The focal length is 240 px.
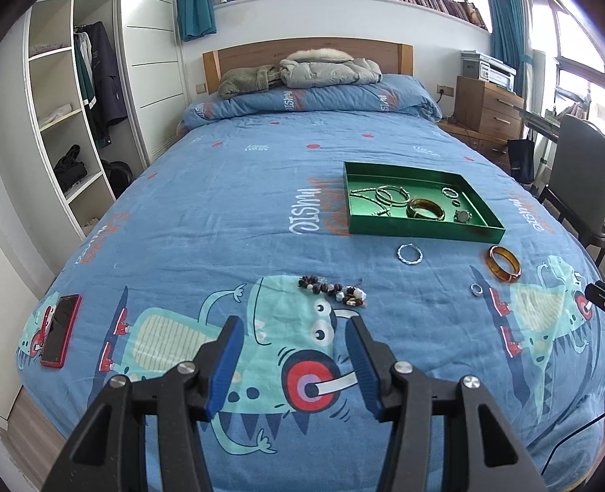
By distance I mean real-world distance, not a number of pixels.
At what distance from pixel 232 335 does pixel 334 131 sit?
916 mm

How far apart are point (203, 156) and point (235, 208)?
42.9cm

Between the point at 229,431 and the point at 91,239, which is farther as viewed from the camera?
the point at 91,239

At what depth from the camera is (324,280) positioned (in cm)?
31.4

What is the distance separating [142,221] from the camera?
474mm

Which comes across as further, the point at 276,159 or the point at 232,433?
the point at 276,159

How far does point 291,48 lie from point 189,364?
1.920 meters

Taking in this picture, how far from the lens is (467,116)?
140.9 cm

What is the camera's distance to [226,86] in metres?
1.105

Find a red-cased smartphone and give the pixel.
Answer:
[61,332]

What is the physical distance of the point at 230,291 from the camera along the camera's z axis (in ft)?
1.020

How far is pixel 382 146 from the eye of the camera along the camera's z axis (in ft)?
2.318

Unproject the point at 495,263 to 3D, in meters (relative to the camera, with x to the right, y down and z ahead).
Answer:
(0.307, 0.023, 0.296)

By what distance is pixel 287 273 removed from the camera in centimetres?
32.6

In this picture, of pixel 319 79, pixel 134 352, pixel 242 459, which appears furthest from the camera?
pixel 319 79

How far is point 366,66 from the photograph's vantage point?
1.149 m

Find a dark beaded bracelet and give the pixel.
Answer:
(333,291)

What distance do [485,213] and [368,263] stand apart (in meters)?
0.301

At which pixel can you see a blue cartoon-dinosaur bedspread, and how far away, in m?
(227,211), 0.449 m

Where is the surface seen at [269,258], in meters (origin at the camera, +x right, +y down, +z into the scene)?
(-0.048, 0.018, 0.349)
